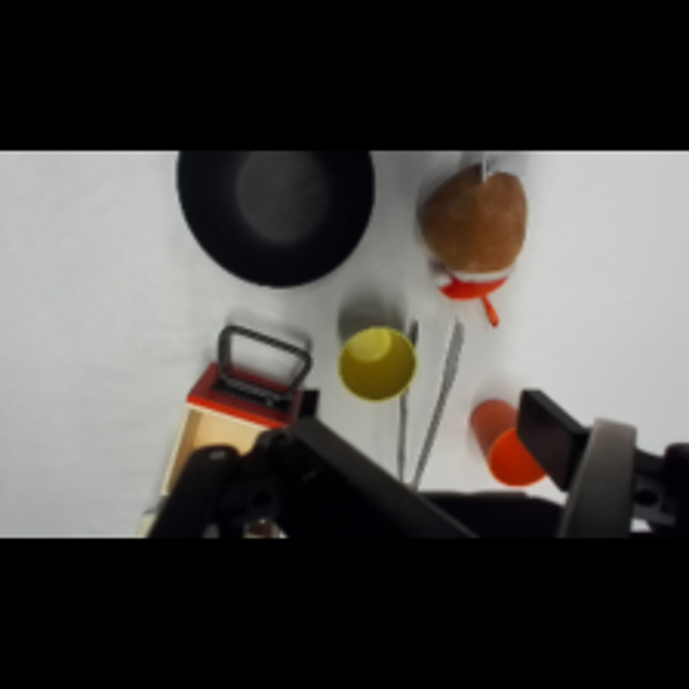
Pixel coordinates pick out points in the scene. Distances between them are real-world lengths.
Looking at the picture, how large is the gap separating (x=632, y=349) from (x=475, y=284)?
0.815ft

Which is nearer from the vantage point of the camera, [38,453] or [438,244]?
[438,244]

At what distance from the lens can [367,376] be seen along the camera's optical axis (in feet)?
1.39

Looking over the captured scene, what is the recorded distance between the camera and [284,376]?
1.479ft

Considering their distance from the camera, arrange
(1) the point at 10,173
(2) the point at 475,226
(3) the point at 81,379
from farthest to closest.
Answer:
1. (3) the point at 81,379
2. (1) the point at 10,173
3. (2) the point at 475,226

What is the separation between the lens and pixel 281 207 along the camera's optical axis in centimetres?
39.0

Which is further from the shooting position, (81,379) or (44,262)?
(81,379)

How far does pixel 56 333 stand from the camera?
420 mm

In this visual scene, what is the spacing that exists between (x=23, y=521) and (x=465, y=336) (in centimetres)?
62.5

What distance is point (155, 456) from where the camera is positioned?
1.561 ft

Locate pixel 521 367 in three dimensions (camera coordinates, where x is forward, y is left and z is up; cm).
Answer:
(46.2, -21.8, -2.3)

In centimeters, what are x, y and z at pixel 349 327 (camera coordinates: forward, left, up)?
(43.5, -0.4, 2.5)

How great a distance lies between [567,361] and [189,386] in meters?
0.47

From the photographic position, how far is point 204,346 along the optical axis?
1.422 feet

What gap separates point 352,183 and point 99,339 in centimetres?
33.1

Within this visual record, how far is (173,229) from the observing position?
15.46 inches

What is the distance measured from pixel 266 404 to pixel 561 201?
0.39 metres

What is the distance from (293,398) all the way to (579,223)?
0.38 m

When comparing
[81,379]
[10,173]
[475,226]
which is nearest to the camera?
[475,226]

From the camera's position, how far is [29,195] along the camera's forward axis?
1.233 feet

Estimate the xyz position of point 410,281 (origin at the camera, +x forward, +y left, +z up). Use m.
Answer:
(0.422, -0.073, 0.077)

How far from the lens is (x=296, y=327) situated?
432 millimetres

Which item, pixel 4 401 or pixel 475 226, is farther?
pixel 4 401
